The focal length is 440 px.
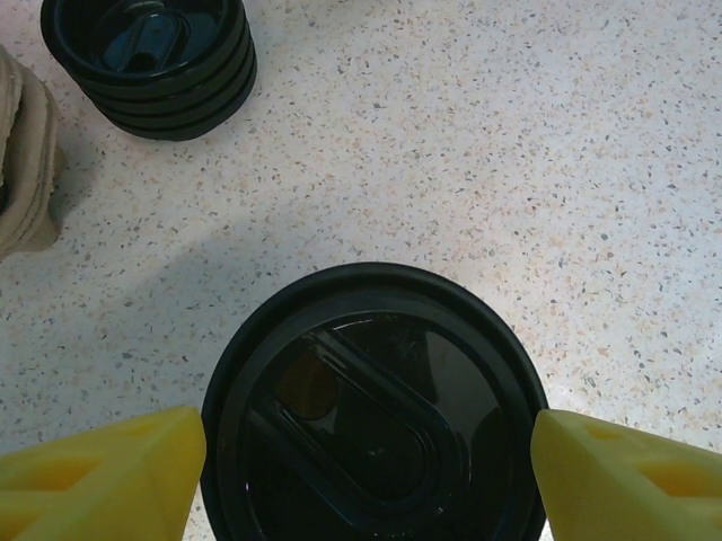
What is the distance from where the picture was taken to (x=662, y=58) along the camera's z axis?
25.8 centimetres

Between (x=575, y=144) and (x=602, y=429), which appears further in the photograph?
(x=575, y=144)

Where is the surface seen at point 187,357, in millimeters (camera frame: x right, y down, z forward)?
(-87, 44, 221)

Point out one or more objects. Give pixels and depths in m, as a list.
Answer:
- speckled table [475,147]: 0.245 m

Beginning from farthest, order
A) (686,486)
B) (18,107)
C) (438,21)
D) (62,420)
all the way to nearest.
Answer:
1. (438,21)
2. (62,420)
3. (18,107)
4. (686,486)

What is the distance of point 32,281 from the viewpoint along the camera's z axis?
229 mm

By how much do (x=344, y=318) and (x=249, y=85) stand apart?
0.573 ft

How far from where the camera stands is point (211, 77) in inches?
7.96

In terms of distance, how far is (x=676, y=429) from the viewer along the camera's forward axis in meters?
0.212

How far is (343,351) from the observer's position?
0.105m

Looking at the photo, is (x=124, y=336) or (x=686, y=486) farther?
(x=124, y=336)

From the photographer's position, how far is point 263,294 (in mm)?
227

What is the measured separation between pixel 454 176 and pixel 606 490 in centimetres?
19.6

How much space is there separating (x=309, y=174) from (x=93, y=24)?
12.7 centimetres

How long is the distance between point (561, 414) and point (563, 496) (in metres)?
0.015

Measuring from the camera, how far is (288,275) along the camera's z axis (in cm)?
23.0

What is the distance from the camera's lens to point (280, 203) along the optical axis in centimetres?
23.8

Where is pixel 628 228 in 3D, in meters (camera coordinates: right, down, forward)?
(0.144, -0.022, 0.235)
